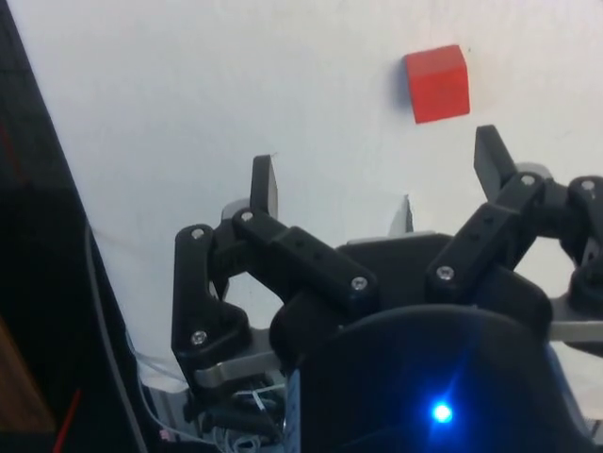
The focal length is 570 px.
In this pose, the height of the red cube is 5cm.
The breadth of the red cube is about 5cm.
